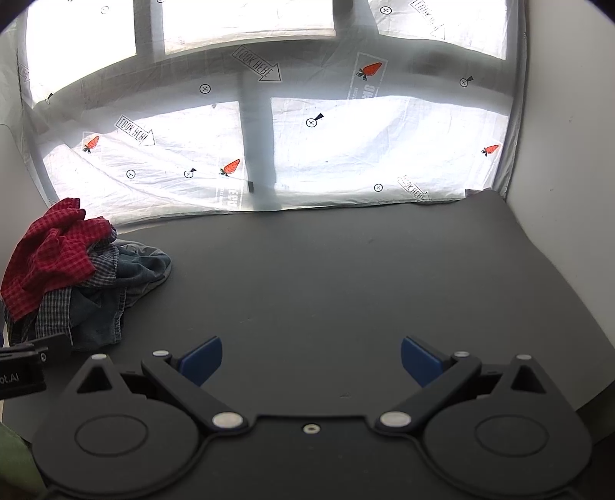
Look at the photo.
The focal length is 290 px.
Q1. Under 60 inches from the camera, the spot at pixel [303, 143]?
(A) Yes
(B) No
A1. (A) Yes

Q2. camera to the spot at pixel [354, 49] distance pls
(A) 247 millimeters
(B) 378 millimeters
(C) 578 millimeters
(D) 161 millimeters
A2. (C) 578 millimeters

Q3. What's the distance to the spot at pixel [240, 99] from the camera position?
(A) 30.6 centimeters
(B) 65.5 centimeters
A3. (B) 65.5 centimeters

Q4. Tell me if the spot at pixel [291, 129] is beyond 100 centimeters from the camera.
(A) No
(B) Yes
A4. (A) No

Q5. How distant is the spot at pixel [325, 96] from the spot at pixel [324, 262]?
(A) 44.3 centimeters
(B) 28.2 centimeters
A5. (A) 44.3 centimeters

